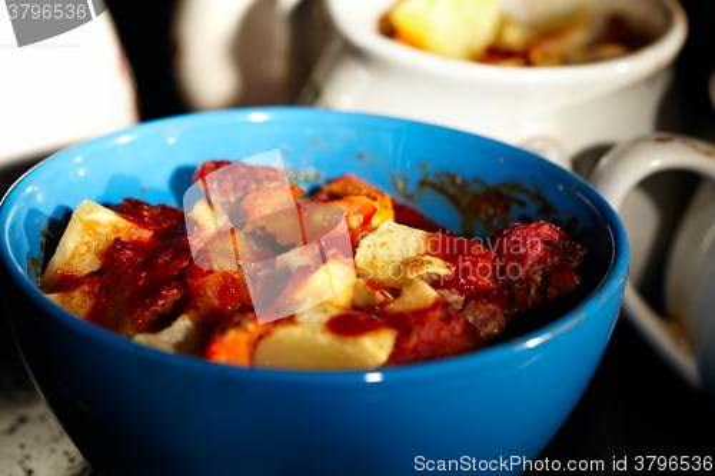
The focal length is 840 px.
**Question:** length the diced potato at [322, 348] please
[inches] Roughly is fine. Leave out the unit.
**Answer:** 1

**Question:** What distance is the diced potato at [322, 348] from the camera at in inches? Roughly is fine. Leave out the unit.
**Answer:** 7

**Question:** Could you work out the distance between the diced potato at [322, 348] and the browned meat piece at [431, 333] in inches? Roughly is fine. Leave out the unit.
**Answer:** 1

